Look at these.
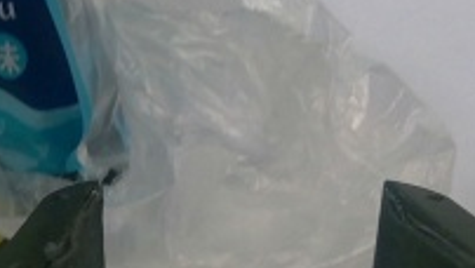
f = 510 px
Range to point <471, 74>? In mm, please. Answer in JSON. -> {"result_mm": 310}
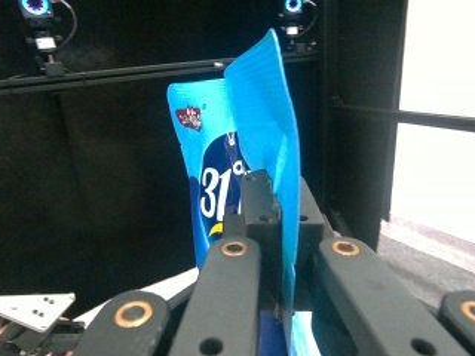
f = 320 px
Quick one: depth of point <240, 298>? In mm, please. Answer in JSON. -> {"result_mm": 57}
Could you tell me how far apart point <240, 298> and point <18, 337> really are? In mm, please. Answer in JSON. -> {"result_mm": 389}
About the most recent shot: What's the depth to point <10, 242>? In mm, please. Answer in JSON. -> {"result_mm": 1041}
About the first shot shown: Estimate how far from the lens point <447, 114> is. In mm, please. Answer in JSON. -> {"result_mm": 284}
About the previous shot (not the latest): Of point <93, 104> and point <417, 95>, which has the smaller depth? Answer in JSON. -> {"result": "point <93, 104>"}
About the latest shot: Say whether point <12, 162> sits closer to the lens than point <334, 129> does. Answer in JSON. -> {"result": true}
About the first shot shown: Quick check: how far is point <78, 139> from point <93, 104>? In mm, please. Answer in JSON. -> {"result_mm": 14}
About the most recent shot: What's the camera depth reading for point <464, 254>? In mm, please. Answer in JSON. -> {"result_mm": 1598}
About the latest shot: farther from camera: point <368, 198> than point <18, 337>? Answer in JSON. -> {"result": true}
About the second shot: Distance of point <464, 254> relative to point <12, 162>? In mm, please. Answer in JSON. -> {"result_mm": 1976}
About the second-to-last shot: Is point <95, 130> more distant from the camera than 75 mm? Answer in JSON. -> {"result": true}
